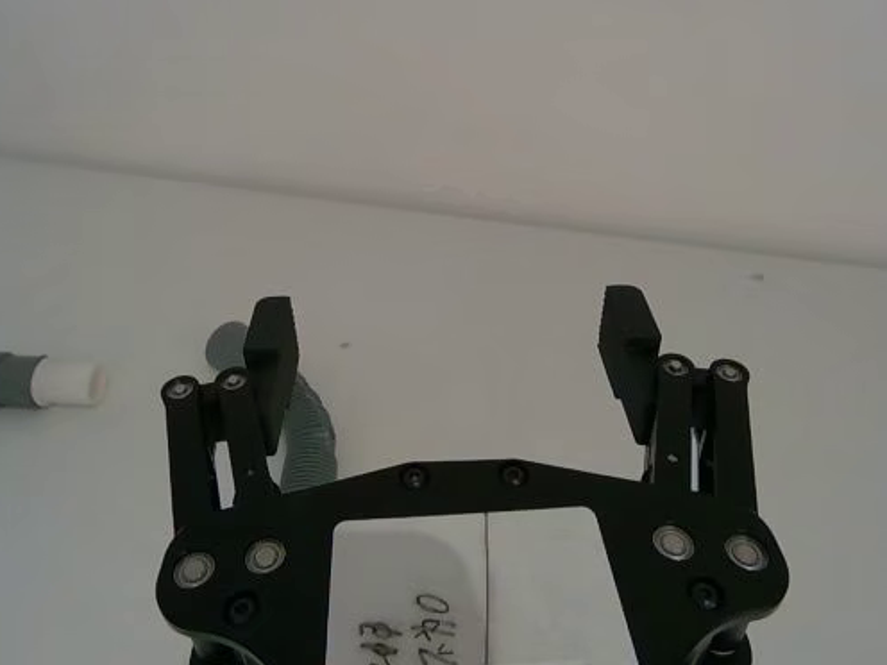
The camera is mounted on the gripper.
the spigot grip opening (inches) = 0.9
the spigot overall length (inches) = 1.4
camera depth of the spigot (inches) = 13.4
